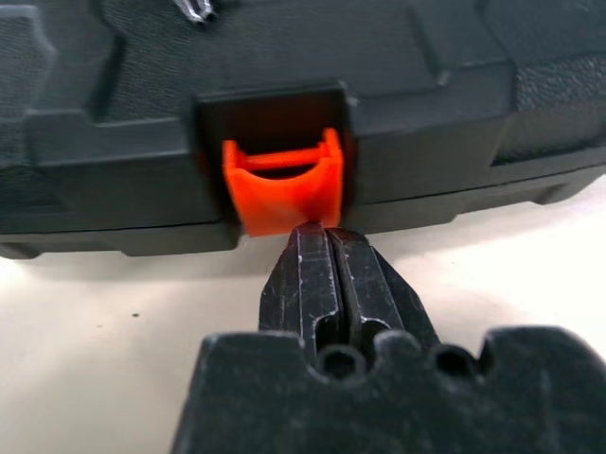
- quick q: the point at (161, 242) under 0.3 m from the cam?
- yes
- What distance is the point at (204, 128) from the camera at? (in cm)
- It's about 8.5 cm away.
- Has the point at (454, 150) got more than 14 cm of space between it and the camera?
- no
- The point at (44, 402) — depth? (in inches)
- Somewhere near 4.5 in.
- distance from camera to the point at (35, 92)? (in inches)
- Close to 3.3 in.
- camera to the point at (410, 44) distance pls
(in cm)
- 8.6 cm, roughly.
